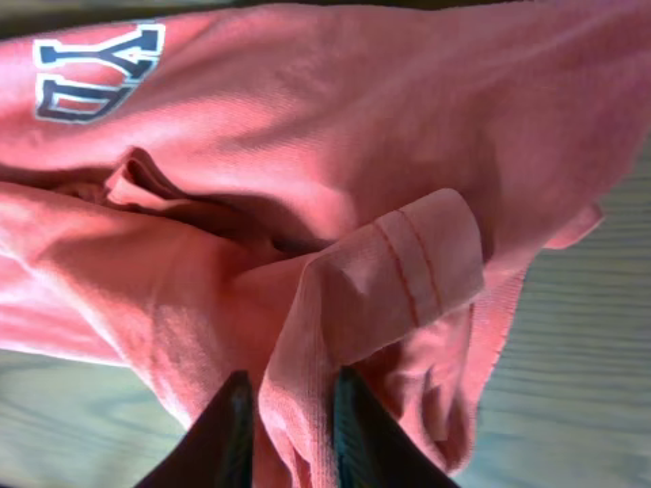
In the pointing direction, the distance still to close between the jaws and the red cloth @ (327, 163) is 70 millimetres.
To aim the arm at the red cloth, jog it 11 millimetres to the right and 35 millimetres up.
